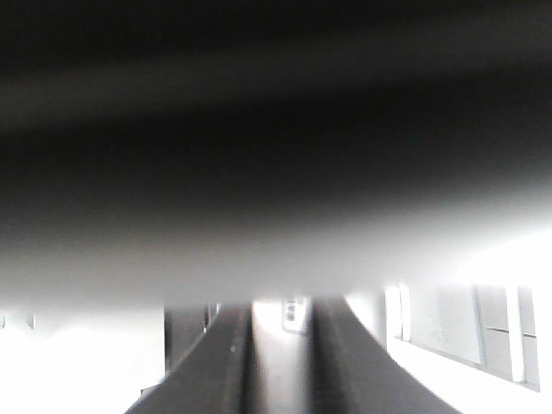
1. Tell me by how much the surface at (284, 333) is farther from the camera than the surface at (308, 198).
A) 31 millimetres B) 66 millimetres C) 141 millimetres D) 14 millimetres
A
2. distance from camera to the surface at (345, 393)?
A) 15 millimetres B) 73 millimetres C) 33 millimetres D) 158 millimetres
B
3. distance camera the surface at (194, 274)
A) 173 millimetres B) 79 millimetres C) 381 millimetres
B
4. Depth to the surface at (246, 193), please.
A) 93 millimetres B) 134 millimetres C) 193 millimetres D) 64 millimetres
D
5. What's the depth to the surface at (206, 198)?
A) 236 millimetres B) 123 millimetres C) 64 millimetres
C
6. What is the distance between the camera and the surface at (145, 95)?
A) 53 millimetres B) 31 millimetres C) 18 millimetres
A
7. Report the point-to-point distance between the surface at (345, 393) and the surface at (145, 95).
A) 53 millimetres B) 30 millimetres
A
